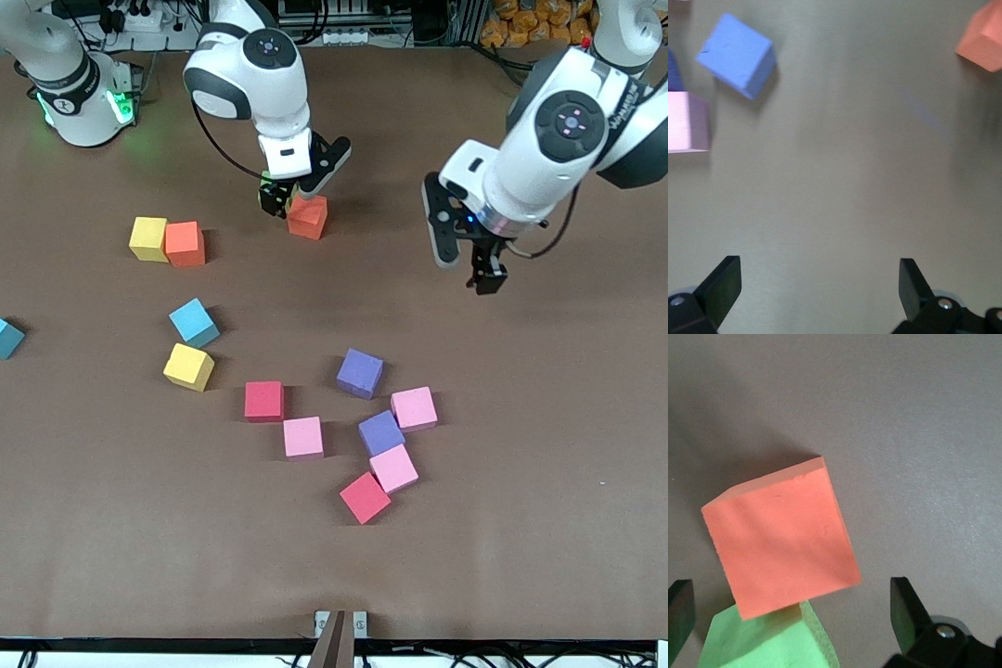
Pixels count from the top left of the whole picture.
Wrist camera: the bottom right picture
| the green block at pixel 770,639 side relative to gripper (left/right) | Left. |
